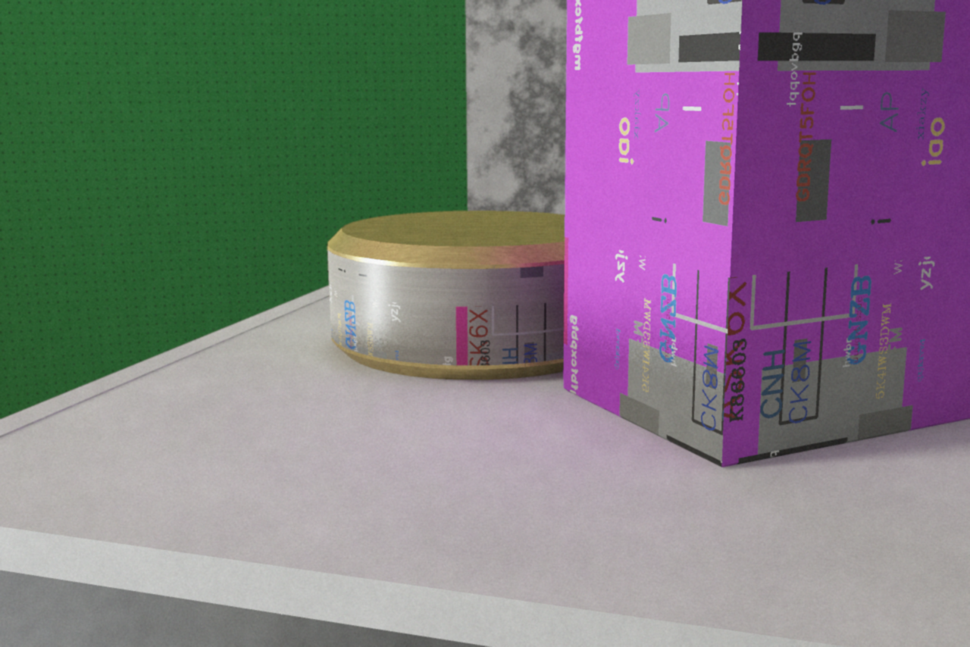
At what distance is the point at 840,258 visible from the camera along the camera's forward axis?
0.220 metres

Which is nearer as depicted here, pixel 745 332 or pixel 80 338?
pixel 745 332

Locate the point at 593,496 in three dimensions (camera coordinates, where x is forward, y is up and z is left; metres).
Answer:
(0.203, -0.032, -0.020)

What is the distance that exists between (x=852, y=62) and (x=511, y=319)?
104 mm

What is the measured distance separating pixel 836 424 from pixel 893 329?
2.4 centimetres

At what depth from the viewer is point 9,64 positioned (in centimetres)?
262.4

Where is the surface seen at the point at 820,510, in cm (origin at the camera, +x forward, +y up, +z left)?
(19.6, -3.4, -6.1)

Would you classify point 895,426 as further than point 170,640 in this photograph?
No

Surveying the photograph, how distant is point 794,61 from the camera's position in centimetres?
20.5

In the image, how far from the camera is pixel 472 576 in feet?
0.561

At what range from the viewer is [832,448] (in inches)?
8.99

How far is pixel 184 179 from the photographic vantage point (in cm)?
277.4

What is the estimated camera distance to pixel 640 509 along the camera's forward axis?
0.646ft

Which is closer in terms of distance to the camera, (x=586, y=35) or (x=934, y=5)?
(x=934, y=5)

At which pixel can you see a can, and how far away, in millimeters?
(451, 294), 274 millimeters

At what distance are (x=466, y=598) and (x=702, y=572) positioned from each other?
0.124ft

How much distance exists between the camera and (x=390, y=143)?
2.877 metres
